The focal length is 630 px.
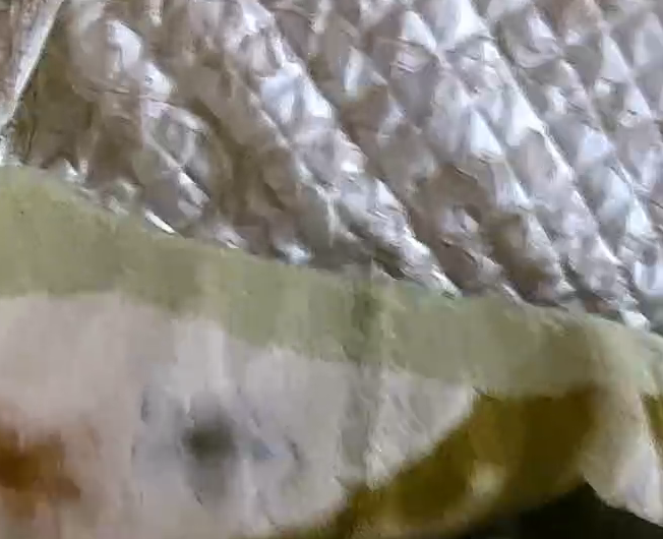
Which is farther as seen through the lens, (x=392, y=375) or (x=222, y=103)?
(x=222, y=103)

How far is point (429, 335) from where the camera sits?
319mm

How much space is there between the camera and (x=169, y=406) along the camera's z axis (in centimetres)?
24.4

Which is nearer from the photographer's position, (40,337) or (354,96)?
(40,337)

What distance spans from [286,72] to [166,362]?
0.165m

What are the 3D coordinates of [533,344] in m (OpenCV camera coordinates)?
(0.108, 0.039, 0.321)

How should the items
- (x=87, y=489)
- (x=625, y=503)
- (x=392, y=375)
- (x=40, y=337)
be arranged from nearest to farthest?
(x=87, y=489), (x=625, y=503), (x=40, y=337), (x=392, y=375)

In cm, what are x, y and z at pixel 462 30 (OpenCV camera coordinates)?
(6.6, -13.5, 32.5)

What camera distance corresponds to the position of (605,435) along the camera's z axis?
26.1 centimetres

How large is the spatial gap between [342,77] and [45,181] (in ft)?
0.561

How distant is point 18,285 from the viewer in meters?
0.271

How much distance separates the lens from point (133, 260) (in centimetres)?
31.1

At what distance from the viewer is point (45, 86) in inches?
12.88

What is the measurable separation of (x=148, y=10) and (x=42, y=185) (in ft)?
0.353

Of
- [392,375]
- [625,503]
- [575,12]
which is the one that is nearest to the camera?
[625,503]

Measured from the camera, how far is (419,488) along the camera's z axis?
235 millimetres

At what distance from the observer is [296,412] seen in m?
0.258

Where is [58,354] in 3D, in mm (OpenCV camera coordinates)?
(-118, 31, 249)

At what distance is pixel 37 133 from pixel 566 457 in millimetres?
343

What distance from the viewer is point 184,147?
13.66 inches

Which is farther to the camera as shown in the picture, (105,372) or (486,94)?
(486,94)

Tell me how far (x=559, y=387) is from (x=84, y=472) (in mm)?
225

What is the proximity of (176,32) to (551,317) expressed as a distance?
26.3cm
